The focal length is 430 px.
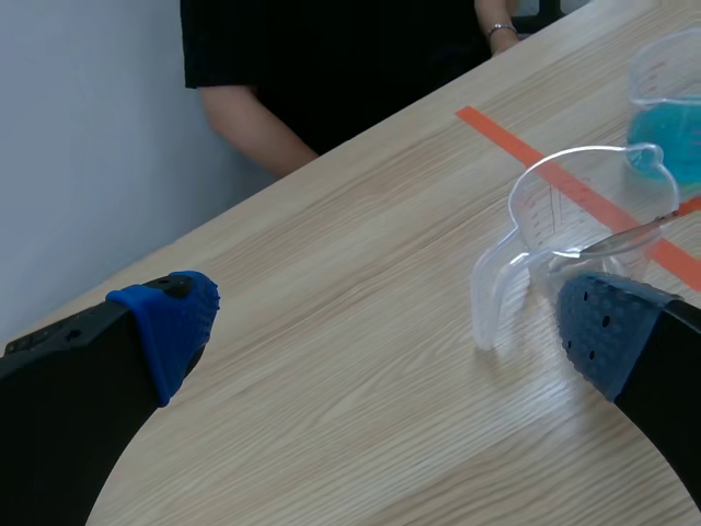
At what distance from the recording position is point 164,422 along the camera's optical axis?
0.380 m

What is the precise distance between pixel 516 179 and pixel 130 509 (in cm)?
44.2

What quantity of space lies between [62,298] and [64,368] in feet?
2.108

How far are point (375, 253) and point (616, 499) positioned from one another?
0.262 metres

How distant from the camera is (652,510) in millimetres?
234

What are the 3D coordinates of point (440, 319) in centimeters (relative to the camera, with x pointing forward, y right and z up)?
(35.0, 7.1, -3.8)

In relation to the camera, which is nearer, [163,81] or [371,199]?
[371,199]

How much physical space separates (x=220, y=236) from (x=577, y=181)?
38.7 centimetres

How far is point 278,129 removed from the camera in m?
0.669

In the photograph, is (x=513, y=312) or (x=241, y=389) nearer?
(x=513, y=312)

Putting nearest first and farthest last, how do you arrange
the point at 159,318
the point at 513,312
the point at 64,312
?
the point at 159,318 < the point at 513,312 < the point at 64,312

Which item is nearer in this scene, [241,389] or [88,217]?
[241,389]

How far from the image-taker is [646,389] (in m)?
0.082

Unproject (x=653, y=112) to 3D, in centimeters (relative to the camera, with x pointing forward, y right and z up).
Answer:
(31.3, 22.0, 11.8)

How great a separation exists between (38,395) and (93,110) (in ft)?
2.278

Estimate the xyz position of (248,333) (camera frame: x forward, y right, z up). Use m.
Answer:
(0.410, -0.100, -0.059)

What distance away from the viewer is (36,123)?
55.7 centimetres

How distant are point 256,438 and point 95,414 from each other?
28.9 cm

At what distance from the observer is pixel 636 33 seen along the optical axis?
48.2 cm

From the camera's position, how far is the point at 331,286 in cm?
41.1

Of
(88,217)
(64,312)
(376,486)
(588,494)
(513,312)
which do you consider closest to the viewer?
(588,494)

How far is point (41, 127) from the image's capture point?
1.840ft

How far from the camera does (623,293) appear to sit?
3.35 inches
